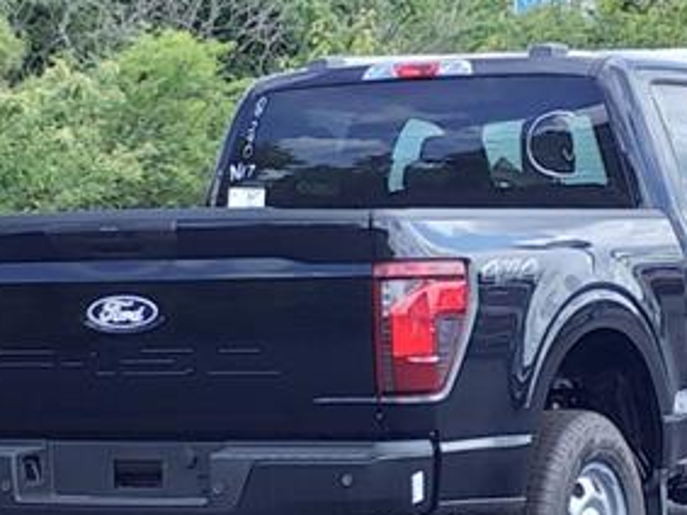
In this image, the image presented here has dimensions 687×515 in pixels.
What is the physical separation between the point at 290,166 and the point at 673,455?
199 centimetres

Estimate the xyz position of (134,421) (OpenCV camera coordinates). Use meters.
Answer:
(-0.63, 0.50, 7.29)

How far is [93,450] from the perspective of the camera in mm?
7358

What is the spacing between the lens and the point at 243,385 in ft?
23.3

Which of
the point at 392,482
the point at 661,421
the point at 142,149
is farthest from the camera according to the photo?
the point at 142,149

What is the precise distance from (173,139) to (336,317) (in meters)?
14.1

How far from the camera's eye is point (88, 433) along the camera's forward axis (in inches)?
291

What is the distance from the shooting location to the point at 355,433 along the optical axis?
6985mm

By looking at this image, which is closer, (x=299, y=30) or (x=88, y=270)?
(x=88, y=270)

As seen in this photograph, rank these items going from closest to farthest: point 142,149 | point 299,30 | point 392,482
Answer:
point 392,482 < point 142,149 < point 299,30

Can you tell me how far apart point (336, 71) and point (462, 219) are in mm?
2018

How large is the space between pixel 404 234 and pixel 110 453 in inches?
46.0

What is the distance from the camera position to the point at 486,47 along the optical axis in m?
29.3

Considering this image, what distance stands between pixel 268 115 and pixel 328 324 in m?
2.45

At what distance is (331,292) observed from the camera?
696cm

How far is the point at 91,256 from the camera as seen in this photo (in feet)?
24.1

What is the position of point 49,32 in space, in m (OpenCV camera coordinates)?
(-3.64, -2.79, 29.98)

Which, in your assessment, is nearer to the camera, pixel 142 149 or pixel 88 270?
pixel 88 270

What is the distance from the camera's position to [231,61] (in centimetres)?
3097

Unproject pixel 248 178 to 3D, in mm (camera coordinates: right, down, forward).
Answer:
(-367, -306, 9313)

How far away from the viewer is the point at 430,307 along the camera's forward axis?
6.95m

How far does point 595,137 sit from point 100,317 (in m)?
2.13

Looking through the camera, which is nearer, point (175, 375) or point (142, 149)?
point (175, 375)
